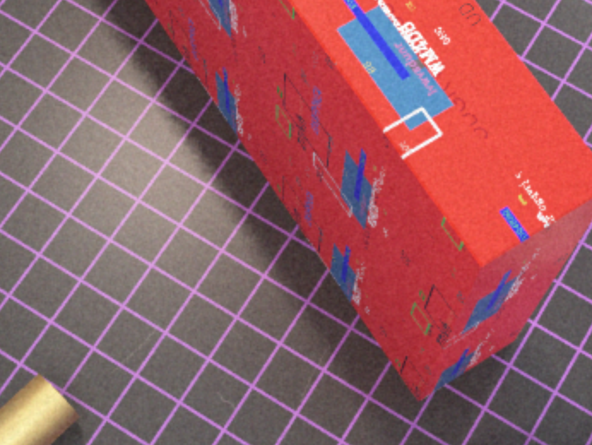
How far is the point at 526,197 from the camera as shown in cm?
41.9

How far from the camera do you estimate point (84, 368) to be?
23.35 inches

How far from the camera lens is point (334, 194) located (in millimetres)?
527

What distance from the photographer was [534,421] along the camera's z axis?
1.928ft

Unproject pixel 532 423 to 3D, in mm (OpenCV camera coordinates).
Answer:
(108, 92, 587)

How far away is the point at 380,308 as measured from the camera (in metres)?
0.56

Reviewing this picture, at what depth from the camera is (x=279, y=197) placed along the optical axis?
0.62 metres

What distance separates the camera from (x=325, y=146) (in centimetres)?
50.0

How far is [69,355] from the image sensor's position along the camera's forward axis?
0.59 metres

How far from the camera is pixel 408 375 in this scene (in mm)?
580
